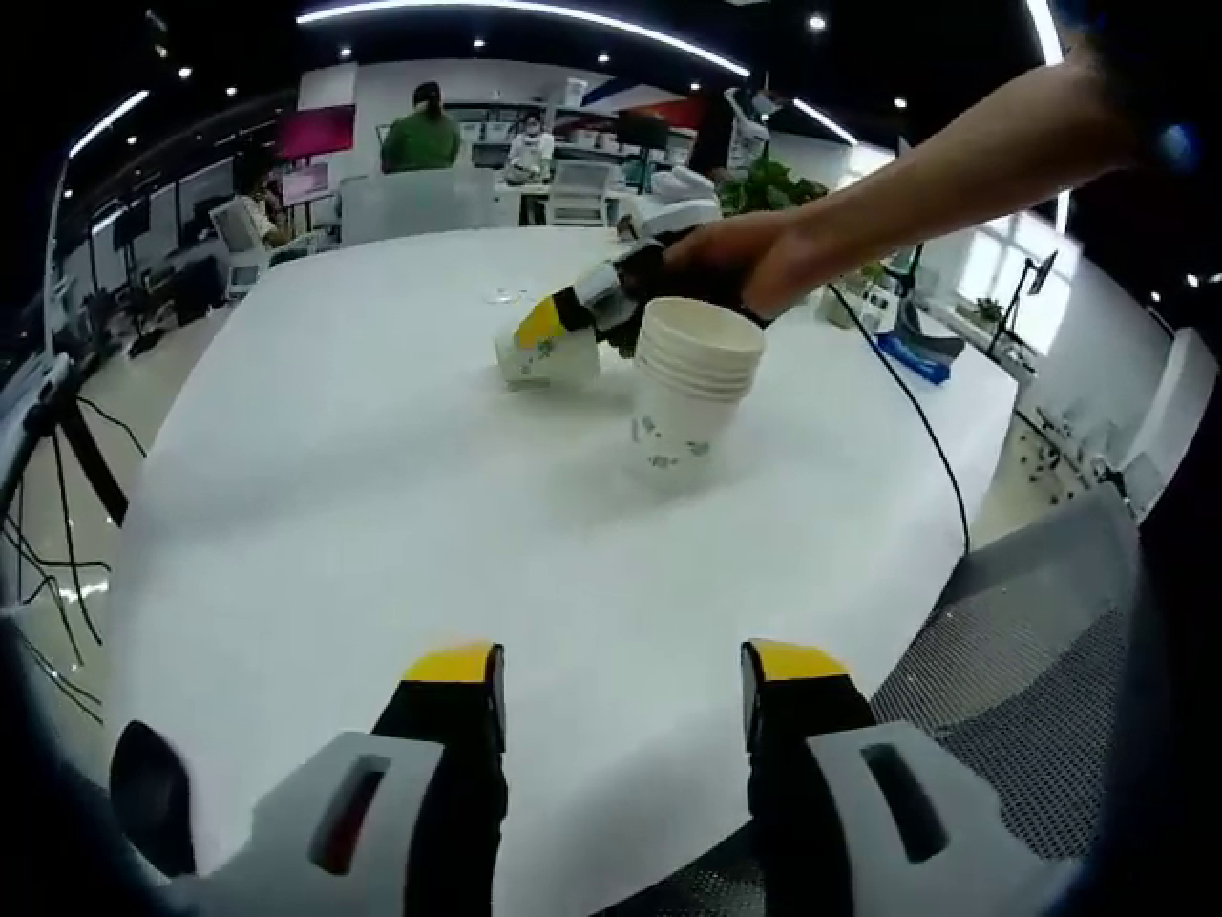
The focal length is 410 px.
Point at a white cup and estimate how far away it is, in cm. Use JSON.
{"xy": [562, 362], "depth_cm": 32.6}
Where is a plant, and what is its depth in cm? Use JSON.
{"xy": [770, 186], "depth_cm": 61.7}
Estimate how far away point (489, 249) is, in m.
0.74
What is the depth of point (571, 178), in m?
2.42
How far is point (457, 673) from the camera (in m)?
0.09
